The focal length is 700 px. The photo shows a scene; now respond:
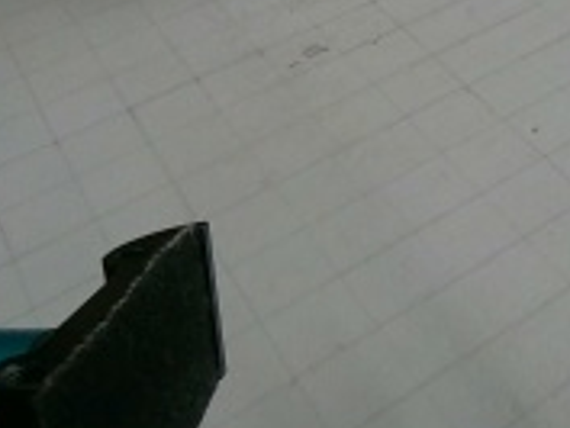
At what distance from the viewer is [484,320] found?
0.547 ft

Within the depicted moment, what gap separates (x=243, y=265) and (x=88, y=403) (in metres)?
0.12

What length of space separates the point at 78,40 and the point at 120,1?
2.5 centimetres

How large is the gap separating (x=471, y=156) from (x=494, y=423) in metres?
0.08

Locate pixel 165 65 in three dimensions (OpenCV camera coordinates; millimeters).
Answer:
(-39, -51, 255)

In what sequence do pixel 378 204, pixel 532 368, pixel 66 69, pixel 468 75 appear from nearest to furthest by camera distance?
pixel 532 368, pixel 378 204, pixel 468 75, pixel 66 69

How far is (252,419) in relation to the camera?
0.539 feet

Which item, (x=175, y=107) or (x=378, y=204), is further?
(x=175, y=107)

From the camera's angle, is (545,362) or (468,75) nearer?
(545,362)

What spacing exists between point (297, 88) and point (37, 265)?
0.09 meters

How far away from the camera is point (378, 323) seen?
0.17 metres

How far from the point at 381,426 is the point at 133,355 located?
8.8cm

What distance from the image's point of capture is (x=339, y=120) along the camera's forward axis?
0.22 meters

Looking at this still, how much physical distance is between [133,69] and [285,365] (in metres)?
0.13

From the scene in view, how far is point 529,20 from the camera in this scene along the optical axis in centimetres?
23.6

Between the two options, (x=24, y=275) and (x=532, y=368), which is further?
(x=24, y=275)

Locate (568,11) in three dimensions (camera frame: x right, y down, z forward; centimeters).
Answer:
(10.0, -7.3, 23.6)

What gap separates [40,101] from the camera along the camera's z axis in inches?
10.03

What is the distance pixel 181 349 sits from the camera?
9.5 centimetres

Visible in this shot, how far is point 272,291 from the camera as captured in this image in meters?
0.19

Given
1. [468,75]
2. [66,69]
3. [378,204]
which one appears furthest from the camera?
[66,69]

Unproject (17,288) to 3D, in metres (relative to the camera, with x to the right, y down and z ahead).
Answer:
(-0.069, 0.020, 0.204)

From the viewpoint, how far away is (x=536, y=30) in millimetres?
232
